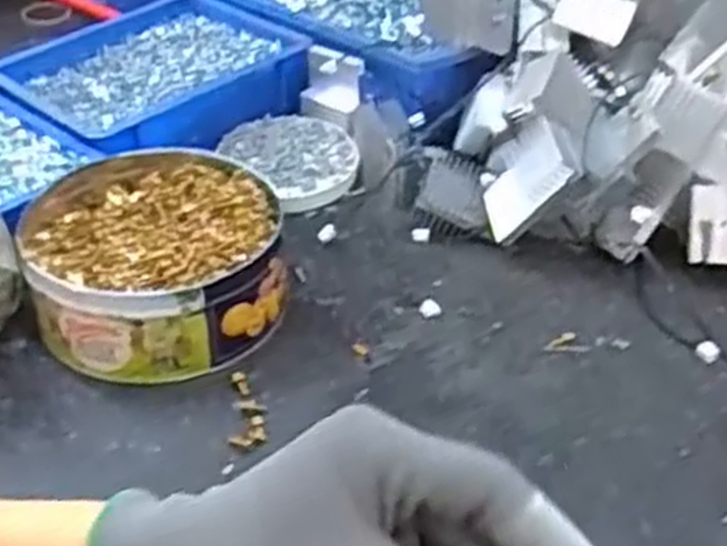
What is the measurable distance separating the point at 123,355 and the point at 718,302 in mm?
348

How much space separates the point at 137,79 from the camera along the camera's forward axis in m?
0.771

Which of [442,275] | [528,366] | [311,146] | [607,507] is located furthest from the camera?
[311,146]

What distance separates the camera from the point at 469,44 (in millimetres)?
722

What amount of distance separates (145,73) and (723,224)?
425 millimetres

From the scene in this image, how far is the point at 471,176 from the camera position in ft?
2.300

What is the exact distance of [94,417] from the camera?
0.551 meters

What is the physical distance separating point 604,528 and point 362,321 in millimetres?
190

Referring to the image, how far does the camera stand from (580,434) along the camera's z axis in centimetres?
54.3

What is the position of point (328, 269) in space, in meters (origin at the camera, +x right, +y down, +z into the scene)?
(-0.022, -0.002, 0.655)

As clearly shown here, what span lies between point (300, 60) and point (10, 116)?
0.689 feet

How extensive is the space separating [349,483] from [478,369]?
289mm

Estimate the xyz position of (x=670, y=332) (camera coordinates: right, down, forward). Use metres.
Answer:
(0.177, 0.034, 0.610)

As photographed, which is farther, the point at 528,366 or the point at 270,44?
the point at 270,44

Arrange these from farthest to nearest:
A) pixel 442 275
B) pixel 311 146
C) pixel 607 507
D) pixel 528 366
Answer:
1. pixel 311 146
2. pixel 442 275
3. pixel 528 366
4. pixel 607 507

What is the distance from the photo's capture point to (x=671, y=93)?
63.9 centimetres

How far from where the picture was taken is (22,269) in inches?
21.80

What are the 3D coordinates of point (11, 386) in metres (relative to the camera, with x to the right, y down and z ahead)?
(-0.194, 0.063, 0.565)

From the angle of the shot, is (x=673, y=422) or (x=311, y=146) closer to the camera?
(x=673, y=422)

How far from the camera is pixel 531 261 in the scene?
657 millimetres

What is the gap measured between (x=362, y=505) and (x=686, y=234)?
1.272 ft

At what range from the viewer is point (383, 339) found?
602mm

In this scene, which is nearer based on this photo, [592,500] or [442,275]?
[592,500]
